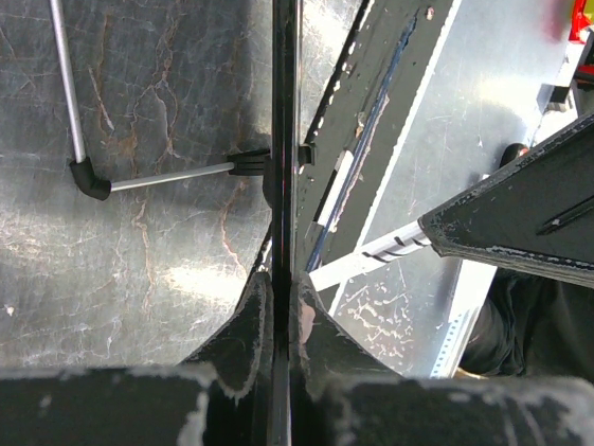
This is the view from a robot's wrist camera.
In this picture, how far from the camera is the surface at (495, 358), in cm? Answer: 103.7 cm.
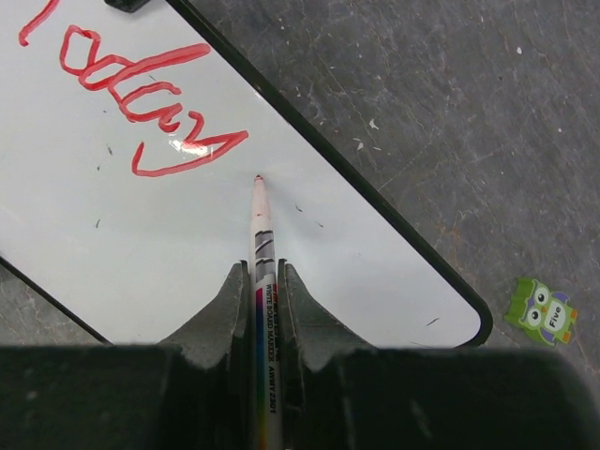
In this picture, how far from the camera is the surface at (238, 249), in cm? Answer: 21.7 cm.
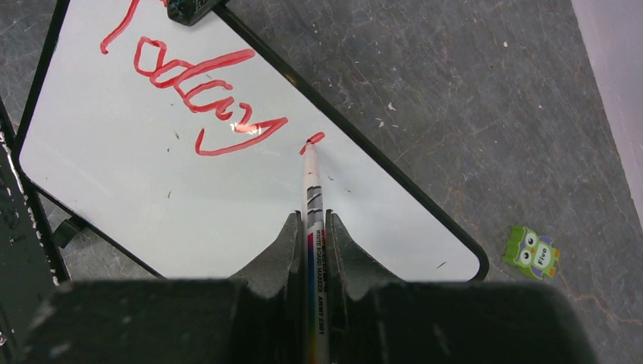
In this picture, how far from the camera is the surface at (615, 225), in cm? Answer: 47.8 cm.
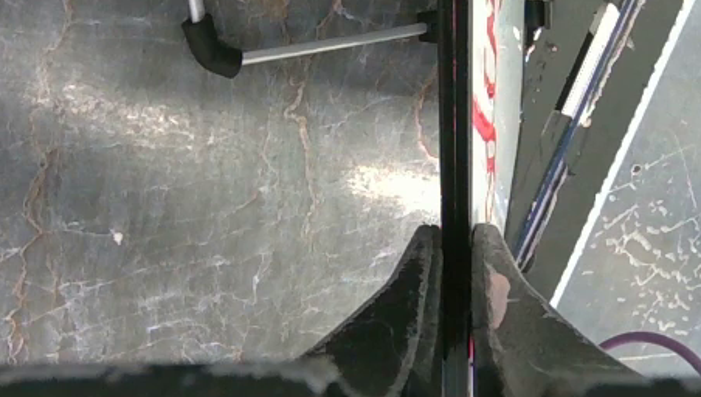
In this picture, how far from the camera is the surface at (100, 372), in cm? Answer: 3.7 cm.
